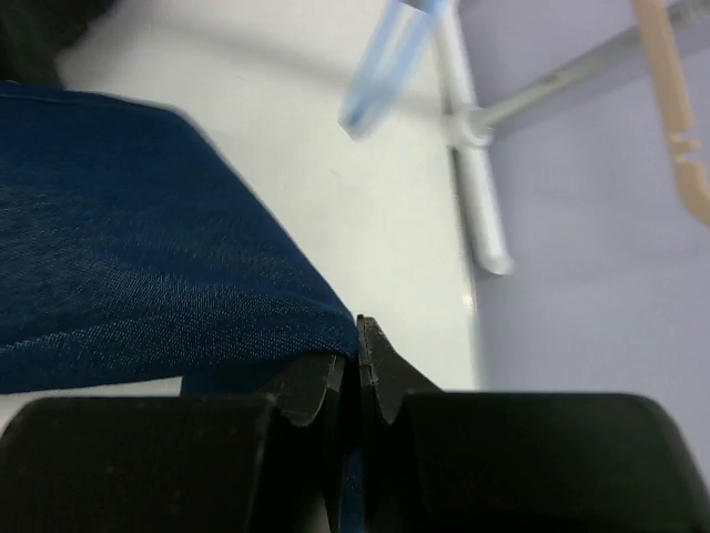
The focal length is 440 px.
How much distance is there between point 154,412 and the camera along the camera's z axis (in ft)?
0.110

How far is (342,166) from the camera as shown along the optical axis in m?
0.450

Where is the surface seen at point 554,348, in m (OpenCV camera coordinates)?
(0.229, 0.094, 0.490)

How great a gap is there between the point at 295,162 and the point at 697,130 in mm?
368

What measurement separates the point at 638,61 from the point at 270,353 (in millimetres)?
494

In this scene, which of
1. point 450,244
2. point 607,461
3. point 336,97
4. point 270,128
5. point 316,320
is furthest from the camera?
point 450,244

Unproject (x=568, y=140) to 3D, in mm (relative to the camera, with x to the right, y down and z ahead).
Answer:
(241, -138, 481)

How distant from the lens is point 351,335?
111 millimetres

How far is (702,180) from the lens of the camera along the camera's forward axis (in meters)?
0.300

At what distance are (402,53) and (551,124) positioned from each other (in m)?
0.199

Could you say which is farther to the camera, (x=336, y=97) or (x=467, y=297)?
(x=467, y=297)

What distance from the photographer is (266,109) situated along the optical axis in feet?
1.322

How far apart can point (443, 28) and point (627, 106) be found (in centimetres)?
24.5

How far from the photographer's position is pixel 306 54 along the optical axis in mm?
444

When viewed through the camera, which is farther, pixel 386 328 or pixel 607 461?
pixel 386 328

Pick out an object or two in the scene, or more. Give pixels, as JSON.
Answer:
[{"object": "trousers", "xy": [133, 255]}]

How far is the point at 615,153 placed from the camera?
0.445 meters

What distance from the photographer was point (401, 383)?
8.6cm
